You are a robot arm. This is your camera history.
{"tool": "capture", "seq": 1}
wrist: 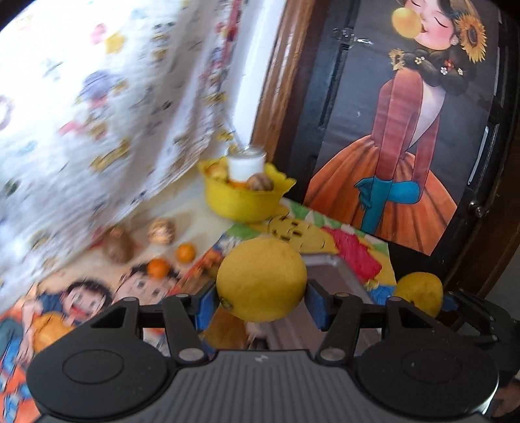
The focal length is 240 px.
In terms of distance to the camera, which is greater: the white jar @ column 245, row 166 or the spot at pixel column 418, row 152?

The spot at pixel column 418, row 152

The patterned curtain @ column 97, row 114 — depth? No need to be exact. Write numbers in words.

Twenty centimetres

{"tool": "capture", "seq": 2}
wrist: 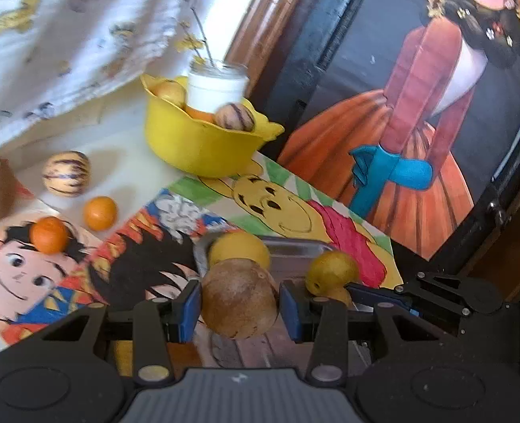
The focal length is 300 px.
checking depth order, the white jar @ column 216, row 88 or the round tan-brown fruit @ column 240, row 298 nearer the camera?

The round tan-brown fruit

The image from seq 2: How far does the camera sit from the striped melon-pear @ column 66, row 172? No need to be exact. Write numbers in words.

Twenty-four centimetres

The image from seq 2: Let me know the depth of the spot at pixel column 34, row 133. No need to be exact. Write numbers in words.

Twenty-five centimetres

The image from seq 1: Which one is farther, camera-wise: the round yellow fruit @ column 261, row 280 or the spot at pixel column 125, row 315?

The round yellow fruit @ column 261, row 280

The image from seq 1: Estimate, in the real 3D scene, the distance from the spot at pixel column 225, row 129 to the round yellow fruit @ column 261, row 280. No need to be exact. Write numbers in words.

Forty-six centimetres

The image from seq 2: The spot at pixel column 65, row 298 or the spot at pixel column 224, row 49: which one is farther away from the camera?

The spot at pixel column 224, row 49

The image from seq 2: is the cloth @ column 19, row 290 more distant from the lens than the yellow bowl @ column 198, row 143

No

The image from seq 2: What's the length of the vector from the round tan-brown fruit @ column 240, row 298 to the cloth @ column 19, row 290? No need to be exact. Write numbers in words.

Seventeen centimetres

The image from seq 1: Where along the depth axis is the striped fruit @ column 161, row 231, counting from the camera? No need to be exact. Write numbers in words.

Thirty-eight centimetres

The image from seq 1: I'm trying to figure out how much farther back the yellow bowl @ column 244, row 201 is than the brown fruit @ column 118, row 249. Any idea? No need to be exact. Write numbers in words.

Sixteen centimetres

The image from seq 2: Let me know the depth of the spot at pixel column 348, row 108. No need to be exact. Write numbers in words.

Seventy centimetres

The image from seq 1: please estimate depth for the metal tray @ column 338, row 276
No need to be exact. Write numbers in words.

Forty-three centimetres

